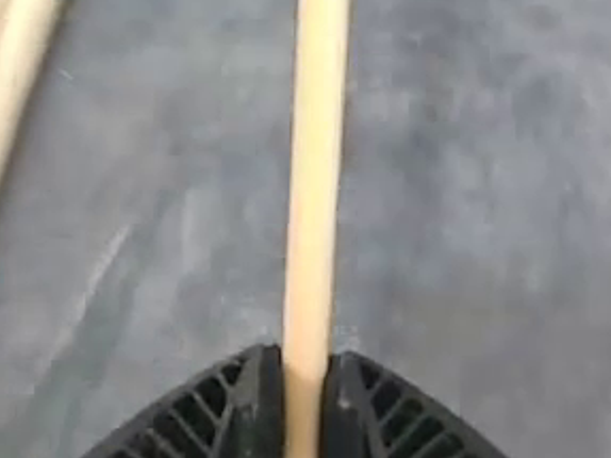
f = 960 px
Prompt: Estimate the real-world distance between point 531,286 and point 81,437. Measure in mm. Leave out the unit.
Response: 74

Prompt: What's the spatial distance between point 15,22 and point 546,84 in mm? Leave out the unit.
Response: 73

Prompt: Estimate the camera's range to point 484,341. Measure in mm. Leave out the unit.
Response: 148

Prompt: what depth is point 546,84 at
Measure in mm. Leave out the unit.
Response: 136

